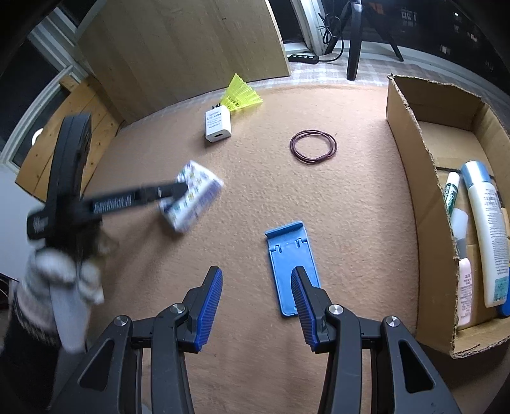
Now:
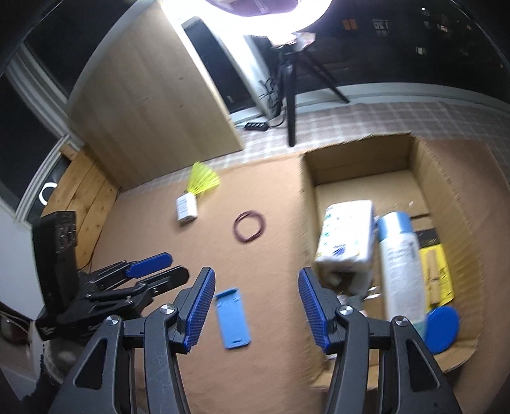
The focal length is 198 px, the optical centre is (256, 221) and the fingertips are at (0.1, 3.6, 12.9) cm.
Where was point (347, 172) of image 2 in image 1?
[424, 113]
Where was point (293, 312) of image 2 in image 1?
[386, 259]
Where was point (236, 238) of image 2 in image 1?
[294, 158]
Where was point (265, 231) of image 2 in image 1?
[336, 154]
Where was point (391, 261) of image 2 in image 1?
[486, 206]
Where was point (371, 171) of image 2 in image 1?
[441, 120]
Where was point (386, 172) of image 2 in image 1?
[454, 127]
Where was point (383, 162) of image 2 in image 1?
[455, 115]
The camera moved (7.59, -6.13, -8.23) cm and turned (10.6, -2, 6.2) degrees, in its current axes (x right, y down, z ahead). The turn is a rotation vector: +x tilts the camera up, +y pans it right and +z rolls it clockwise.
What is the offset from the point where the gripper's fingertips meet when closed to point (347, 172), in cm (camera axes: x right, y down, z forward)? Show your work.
Same point in image 1: (424, 113)
Lens distortion: too large to triangulate
Depth ~ 24.9 cm
Right of the camera ~ 12.7 cm
Down from the camera ~ -6.8 cm
From the fingertips = (right, down, depth) - fingertips = (12.7, -6.8, 24.9) - (0.1, 3.6, 12.9) = (12.6, -10.4, 12.0) cm
Between the fingers? no
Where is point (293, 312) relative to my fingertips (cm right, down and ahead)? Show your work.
Same point in image 1: (386, 259)
Lens distortion: too large to triangulate
Depth ~ 21.1 cm
Right of the camera ~ 4.3 cm
Down from the camera ~ 10.6 cm
From the fingertips = (right, down, depth) - fingertips = (4.3, 10.6, 21.1) - (0.1, 3.6, 12.9) = (4.2, 7.0, 8.2) cm
Between the fingers? no
